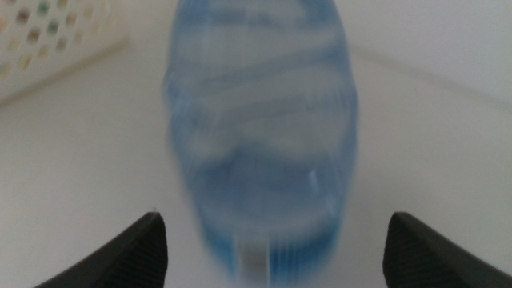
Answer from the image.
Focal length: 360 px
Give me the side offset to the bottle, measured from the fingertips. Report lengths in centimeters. 1.1 to the right
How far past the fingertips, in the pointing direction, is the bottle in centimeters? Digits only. 9.8
